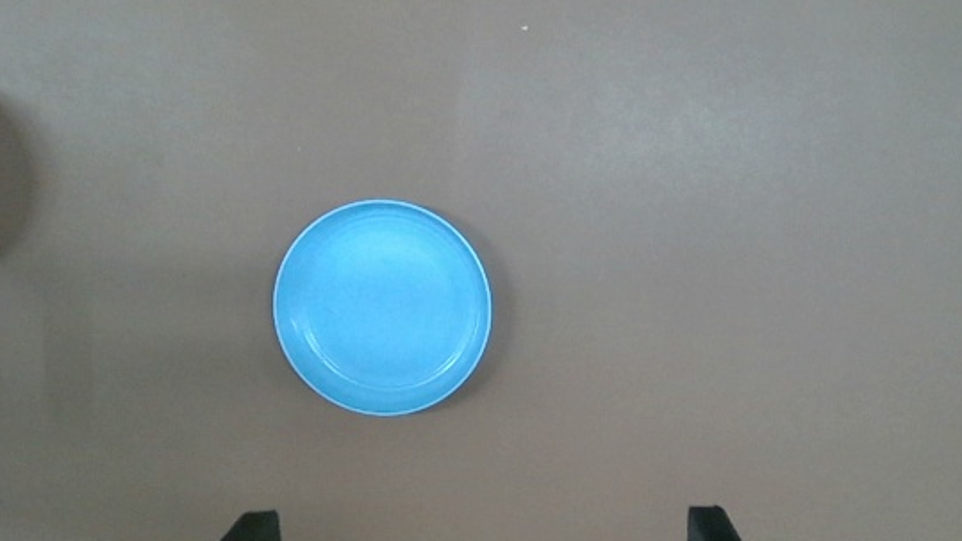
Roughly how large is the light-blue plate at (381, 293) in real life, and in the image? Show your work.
Actual span ≈ 19.8 cm
Opposite edges: (273, 307), (489, 307)
Span in pixels = 489 − 273 = 216 px
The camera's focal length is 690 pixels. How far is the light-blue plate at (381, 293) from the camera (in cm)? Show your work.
Depth = focal length × actual span ÷ span in pixels = 690 × 19.8 ÷ 216 = 63.2 cm
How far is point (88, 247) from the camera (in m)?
0.645
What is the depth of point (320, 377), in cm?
64.2
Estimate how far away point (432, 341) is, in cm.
64.4
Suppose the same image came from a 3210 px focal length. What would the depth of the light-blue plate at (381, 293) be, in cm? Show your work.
Depth = focal length × actual span ÷ span in pixels = 3210 × 19.8 ÷ 216 = 294.2 cm
